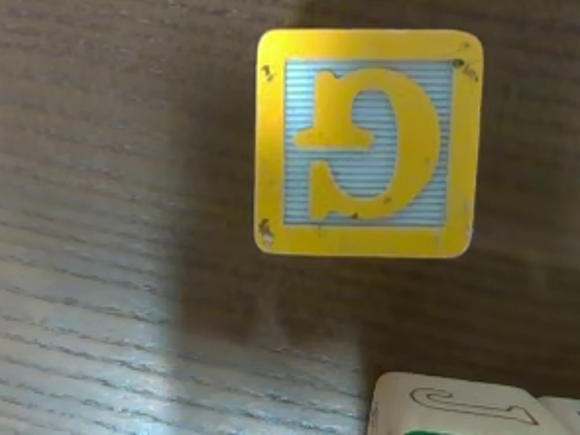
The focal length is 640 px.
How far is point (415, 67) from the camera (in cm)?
8.5
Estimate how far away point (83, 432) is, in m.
0.130
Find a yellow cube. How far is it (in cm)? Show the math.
Pixel: (368, 93)
Opposite edges: (367, 254), (370, 30)
Size in pixels = √((370 - 367)² + (254 - 30)²) = 224 px
True size ≈ 3.0 cm
Distance from the camera = focal length · true size / size in pixels = 640 · 3.0 / 224 = 8.6 cm
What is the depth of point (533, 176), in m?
0.116
